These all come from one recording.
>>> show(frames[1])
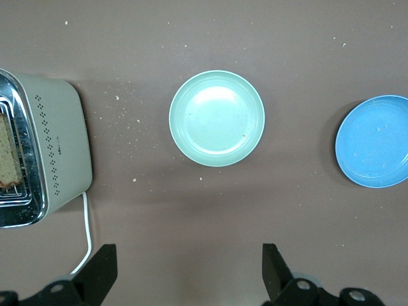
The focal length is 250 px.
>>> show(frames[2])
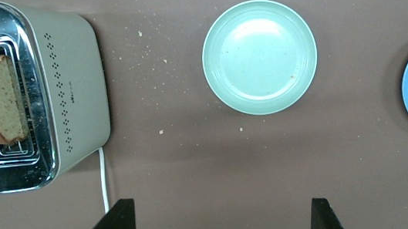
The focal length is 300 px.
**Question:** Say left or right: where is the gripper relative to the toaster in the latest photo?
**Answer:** Right

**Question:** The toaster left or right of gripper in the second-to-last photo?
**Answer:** Left

